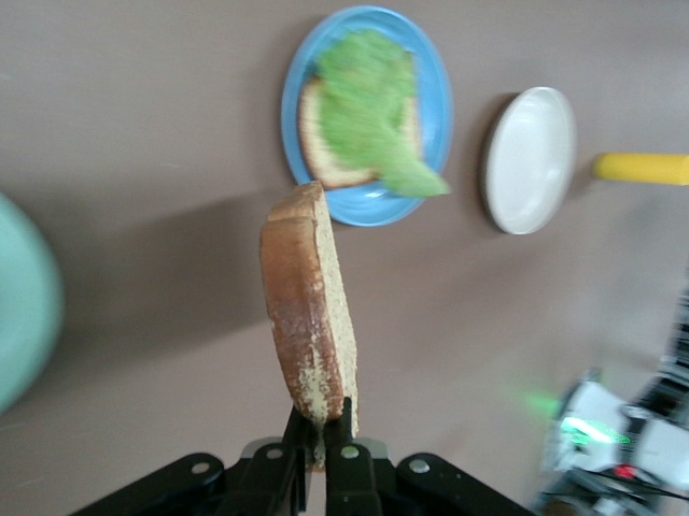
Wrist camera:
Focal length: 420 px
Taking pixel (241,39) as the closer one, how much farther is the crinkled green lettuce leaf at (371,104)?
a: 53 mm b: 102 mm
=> a
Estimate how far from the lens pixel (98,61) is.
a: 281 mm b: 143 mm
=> a
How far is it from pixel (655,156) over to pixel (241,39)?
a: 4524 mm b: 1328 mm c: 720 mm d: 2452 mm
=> c
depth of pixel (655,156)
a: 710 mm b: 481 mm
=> a
